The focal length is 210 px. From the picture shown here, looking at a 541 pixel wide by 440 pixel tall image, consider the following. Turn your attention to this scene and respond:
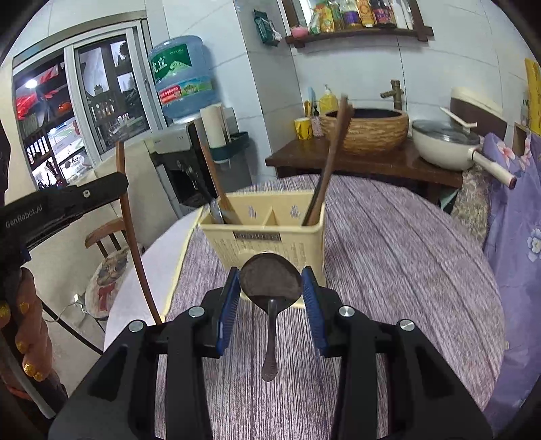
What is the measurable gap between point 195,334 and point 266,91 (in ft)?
3.184

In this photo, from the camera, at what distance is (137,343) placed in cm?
5.0

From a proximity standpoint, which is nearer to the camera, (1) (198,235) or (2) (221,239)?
(2) (221,239)

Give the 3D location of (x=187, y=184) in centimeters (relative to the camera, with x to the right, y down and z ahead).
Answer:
(-42.3, -17.6, 100.1)

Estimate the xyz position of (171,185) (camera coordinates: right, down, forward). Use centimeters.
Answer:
(-52.3, -17.7, 101.1)

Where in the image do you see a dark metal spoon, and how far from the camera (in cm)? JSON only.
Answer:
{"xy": [270, 281], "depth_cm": 10.9}

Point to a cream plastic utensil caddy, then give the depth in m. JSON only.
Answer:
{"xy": [270, 234], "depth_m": 0.208}

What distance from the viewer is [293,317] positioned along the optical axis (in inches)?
10.81

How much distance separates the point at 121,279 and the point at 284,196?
0.663 metres

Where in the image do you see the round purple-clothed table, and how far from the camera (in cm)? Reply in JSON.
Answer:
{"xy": [389, 244], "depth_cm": 34.0}

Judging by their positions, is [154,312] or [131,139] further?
[131,139]

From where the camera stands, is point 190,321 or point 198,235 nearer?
point 190,321

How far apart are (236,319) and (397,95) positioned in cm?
104.7

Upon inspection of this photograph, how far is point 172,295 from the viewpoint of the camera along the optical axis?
1.141 ft

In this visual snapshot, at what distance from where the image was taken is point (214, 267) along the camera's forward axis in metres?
0.394

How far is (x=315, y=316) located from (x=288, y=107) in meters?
1.082

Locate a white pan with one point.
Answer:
(446, 142)

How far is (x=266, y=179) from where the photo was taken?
1037 millimetres

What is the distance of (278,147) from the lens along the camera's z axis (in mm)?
953

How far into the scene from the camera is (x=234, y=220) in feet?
0.947

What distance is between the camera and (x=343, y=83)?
874 mm
